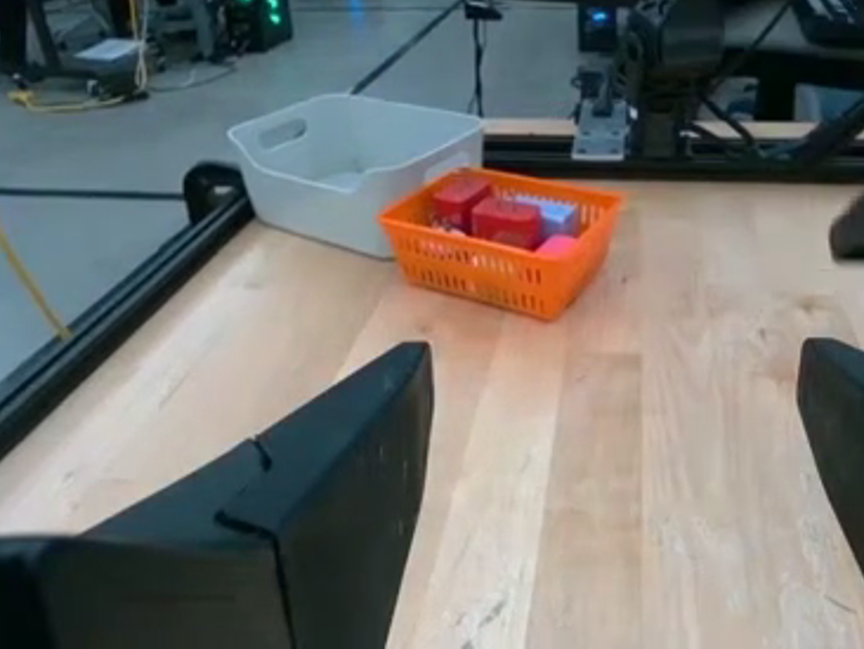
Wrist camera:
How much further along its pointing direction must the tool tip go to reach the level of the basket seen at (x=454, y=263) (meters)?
0.399
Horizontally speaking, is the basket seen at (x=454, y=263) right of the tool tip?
No.
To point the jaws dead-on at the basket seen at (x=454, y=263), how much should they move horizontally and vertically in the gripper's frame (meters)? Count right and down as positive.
(-0.073, 0.148)
